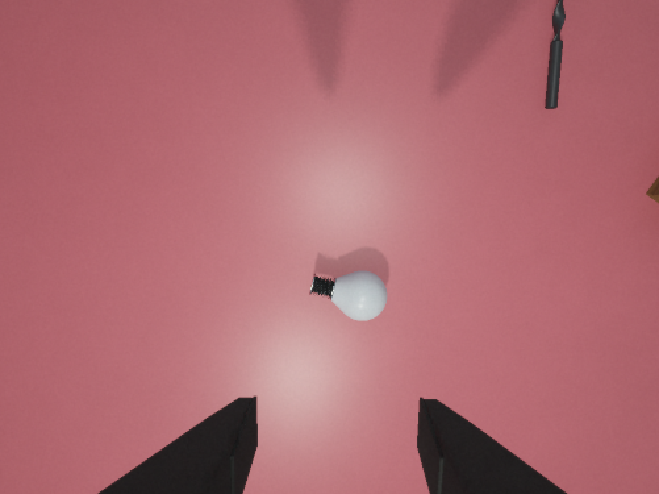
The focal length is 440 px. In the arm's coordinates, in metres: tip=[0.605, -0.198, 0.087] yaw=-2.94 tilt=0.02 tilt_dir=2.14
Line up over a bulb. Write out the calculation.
Bulb: at (354, 294)
Going straight down, the gripper lands at: (338, 287)
Offset right in the image ≈ 0.010 m
Offset up in the image ≈ -0.003 m
Image right, in the arm's axes = (cos(yaw), sin(yaw)) = (cos(-2.94), sin(-2.94)) = (-0.980, -0.200)
Image up, in the arm's axes = (-sin(yaw), cos(yaw)) = (0.200, -0.980)
Move = offset right × image right + offset up × image up = 0.010 × (-0.980, -0.200) + (-0.003) × (0.200, -0.980) = (-0.010, 0.001) m
Target = tip + move = (0.605, -0.198) + (-0.010, 0.001) = (0.595, -0.197) m
Distance to move = √((-0.010)² + 0.001²) = 0.010 m
Lined up to begin with (within 0.02 m)? 0.010 < 0.02, so yes
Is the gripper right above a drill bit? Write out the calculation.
Drill bit: at (557, 40)
Going straight down, the gripper lands at: (338, 287)
Offset right in the image ≈ 0.122 m
Offset up in the image ≈ 0.144 m
Image right, in the arm's axes = (cos(yaw), sin(yaw)) = (cos(-2.94), sin(-2.94)) = (-0.980, -0.200)
Image up, in the arm's axes = (-sin(yaw), cos(yaw)) = (0.200, -0.980)
Move = offset right × image right + offset up × image up = 0.122 × (-0.980, -0.200) + 0.144 × (0.200, -0.980) = (-0.091, -0.166) m
Target = tip + move = (0.605, -0.198) + (-0.091, -0.166) = (0.514, -0.364) m
Distance to move = √((-0.091)² + (-0.166)²) = 0.189 m
Lined up (within 0.02 m)? 0.189 ≥ 0.02, so no
